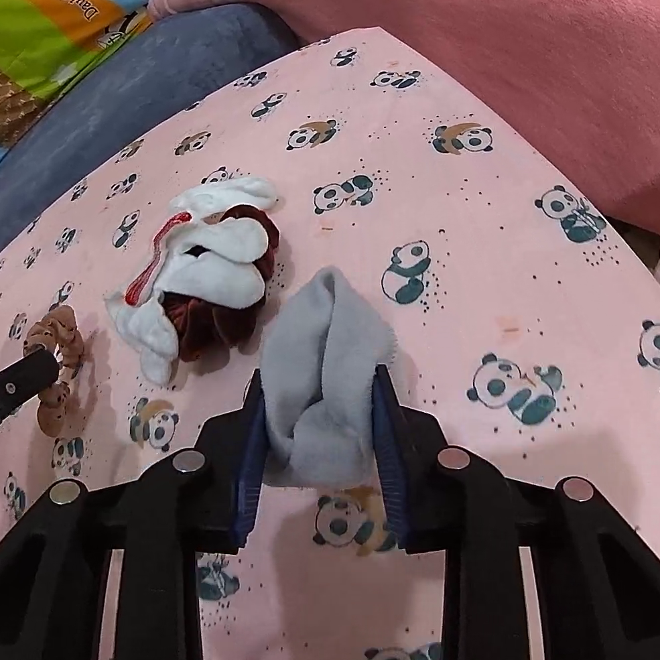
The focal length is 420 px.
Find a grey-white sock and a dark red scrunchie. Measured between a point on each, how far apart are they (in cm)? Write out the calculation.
Grey-white sock: at (325, 356), depth: about 10.9 cm
Dark red scrunchie: at (219, 321), depth: about 18.1 cm
Gap in the image plane: about 4.7 cm
Depth gap = 18.1 - 10.9 = 7.2 cm
Total distance = sqrt(gap in the image plane^2 + depth gap^2) = sqrt(4.7^2 + 7.2^2) = 8.6 cm
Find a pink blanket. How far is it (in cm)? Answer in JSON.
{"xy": [553, 54], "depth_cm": 26.9}
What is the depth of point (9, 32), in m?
0.53
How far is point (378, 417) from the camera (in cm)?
9.8
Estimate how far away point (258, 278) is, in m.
0.19
